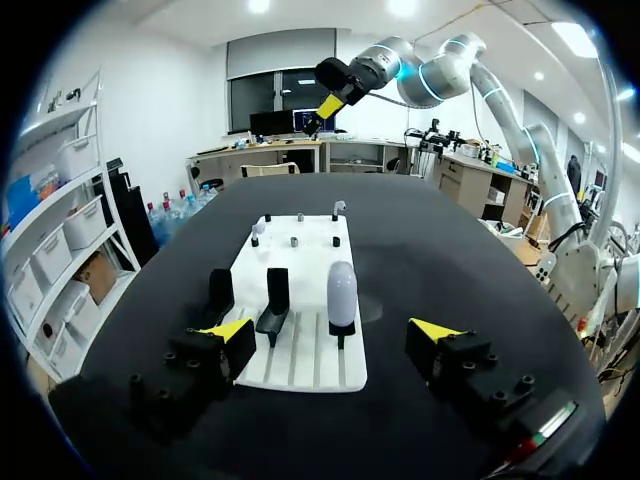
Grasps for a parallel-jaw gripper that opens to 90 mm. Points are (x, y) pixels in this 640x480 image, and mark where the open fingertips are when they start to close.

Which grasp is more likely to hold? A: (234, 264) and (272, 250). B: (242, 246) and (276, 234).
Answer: B

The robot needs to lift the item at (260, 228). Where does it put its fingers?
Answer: [[238, 247], [279, 234]]

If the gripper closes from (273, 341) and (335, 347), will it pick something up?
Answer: No

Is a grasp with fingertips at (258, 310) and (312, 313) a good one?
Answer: No

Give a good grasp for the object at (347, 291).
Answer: [[313, 308], [368, 305]]

